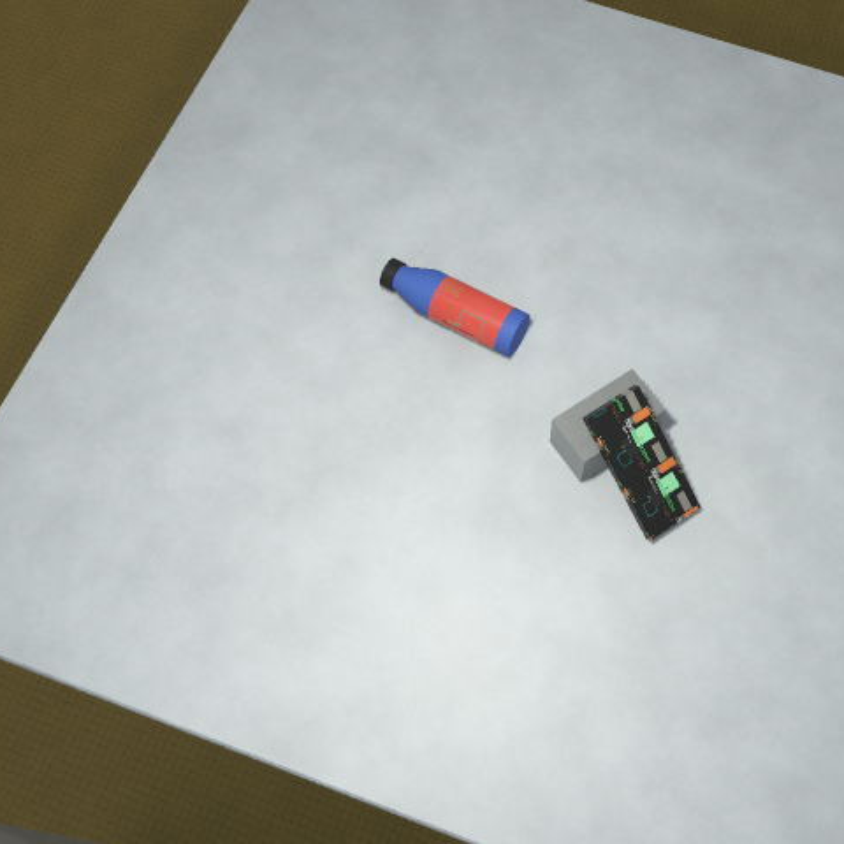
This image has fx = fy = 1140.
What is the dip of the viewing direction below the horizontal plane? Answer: 66 degrees
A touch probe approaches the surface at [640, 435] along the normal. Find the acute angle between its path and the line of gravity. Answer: 34 degrees
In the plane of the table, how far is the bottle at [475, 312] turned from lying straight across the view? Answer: 30 degrees
